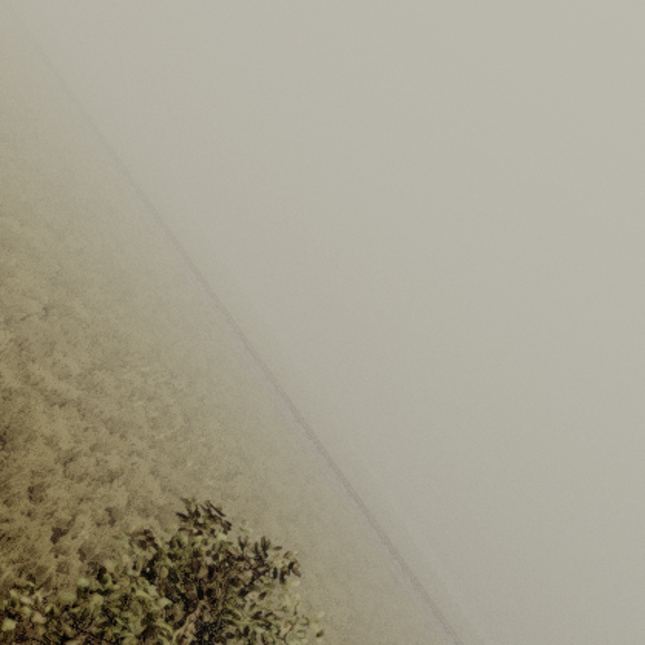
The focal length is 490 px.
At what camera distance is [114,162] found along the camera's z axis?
32.0 metres

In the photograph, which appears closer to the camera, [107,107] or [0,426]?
[0,426]

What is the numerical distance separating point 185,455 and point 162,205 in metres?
32.2

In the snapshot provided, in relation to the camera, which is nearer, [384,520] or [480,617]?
[384,520]

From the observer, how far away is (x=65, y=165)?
2096 cm

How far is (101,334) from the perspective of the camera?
12.5 metres

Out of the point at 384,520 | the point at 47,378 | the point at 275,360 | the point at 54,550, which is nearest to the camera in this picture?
the point at 54,550

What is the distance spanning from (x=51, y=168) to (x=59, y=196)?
1669mm

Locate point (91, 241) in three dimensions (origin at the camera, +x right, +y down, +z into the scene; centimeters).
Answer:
(-807, -277, 1708)

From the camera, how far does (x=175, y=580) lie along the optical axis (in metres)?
4.97

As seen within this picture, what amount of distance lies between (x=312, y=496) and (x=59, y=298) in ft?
48.1

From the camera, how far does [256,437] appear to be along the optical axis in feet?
68.2

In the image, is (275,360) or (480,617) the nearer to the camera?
(275,360)

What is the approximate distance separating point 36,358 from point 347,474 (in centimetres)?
2933

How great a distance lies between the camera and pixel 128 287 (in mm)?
17501

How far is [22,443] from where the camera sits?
7370 millimetres

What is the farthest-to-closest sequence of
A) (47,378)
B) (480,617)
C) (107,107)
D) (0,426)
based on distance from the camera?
(480,617) > (107,107) > (47,378) > (0,426)

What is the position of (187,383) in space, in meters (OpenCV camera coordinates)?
(-4.36, 1.99, 15.54)

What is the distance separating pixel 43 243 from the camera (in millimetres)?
13523
